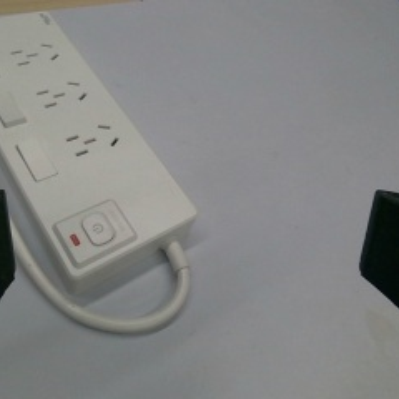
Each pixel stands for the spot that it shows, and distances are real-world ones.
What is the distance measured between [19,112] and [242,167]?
0.538 ft

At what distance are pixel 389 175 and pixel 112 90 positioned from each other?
0.824 feet

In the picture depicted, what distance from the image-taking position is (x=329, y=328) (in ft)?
0.771

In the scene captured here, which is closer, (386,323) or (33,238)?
(33,238)

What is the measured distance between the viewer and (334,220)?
0.285m

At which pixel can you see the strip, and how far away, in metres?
[69, 158], 0.213 metres

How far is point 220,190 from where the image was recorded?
0.267 meters

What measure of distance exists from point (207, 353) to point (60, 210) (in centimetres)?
11.4

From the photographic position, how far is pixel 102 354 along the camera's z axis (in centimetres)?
18.4

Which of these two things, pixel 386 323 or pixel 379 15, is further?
pixel 379 15

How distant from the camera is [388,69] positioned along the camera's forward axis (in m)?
0.439

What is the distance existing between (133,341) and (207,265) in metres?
0.066

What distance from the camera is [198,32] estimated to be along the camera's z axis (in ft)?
1.202

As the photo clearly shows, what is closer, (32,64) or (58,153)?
(58,153)

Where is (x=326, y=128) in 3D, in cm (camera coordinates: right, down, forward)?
(11.5, -6.5, 34.2)

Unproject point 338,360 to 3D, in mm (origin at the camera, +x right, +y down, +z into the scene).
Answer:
(83, 97, 225)

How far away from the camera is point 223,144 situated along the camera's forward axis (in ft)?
0.961

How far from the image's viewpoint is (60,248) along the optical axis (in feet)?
0.598
